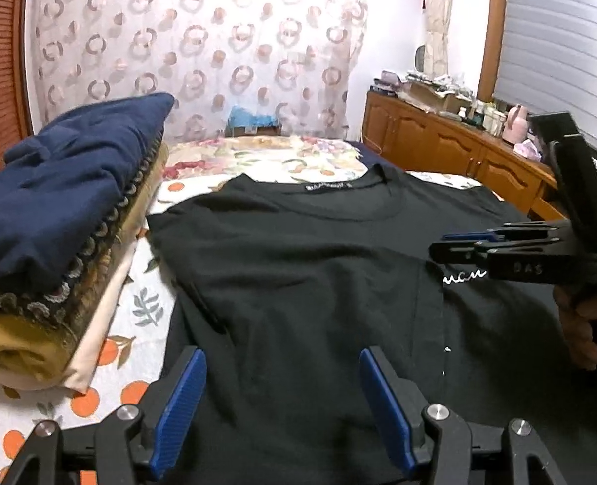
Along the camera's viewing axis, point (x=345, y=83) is 2.0 meters out.
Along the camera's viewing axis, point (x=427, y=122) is 1.6 meters out.
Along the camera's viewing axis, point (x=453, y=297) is 0.2 meters out.
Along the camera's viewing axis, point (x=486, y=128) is 1.5 meters out.
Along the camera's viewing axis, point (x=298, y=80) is 1.9 meters out.
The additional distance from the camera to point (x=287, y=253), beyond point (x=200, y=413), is 0.1 meters.
